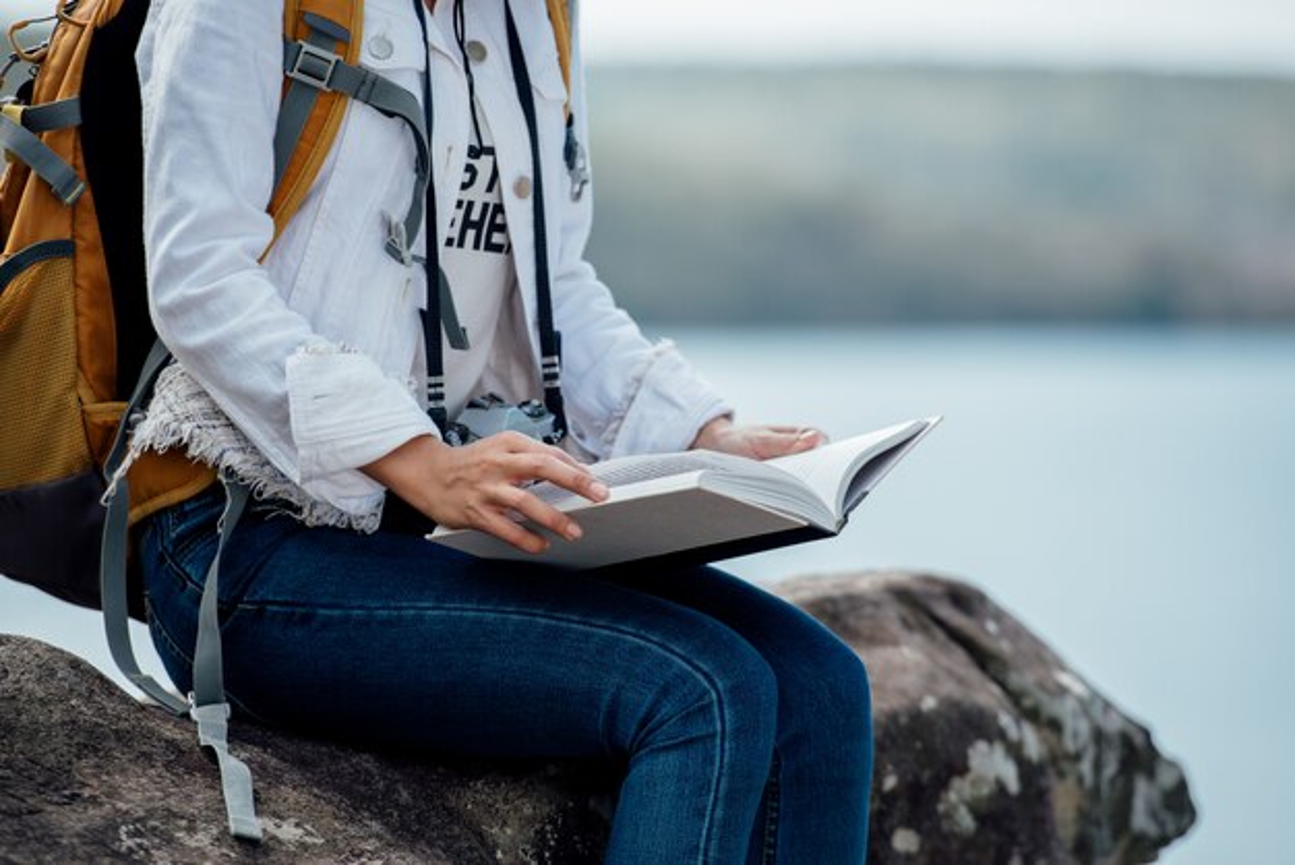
In terms of distance to the camera, between the open book and the white t-shirt the larger belongs to the white t-shirt.
Pixel 474,179 has a depth from the camera of 2.1m.
Looking through the camera, pixel 371,154 is about 2.0m away.
In this image, the depth of pixel 704,648 is roughly 1.9m.
The open book at pixel 710,501 lies at a distance from the white t-shirt at pixel 483,292 of about 0.4m.
